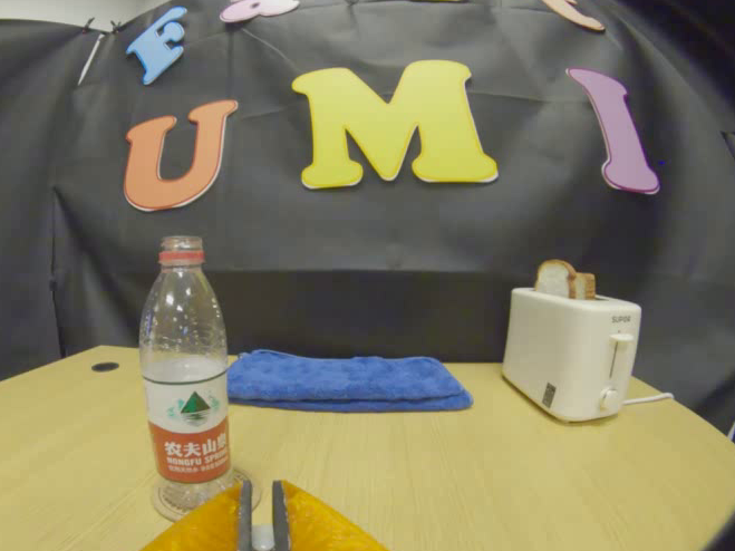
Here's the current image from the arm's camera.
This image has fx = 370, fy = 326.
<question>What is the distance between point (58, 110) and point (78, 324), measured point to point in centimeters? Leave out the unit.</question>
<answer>73.6</answer>
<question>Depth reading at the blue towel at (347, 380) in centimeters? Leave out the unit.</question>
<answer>48.8</answer>
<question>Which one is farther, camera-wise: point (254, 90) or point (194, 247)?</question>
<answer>point (254, 90)</answer>
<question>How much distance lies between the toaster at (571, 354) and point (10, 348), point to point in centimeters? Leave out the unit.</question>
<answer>118.4</answer>
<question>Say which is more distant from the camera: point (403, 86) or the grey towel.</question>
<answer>Grey towel not visible.</answer>
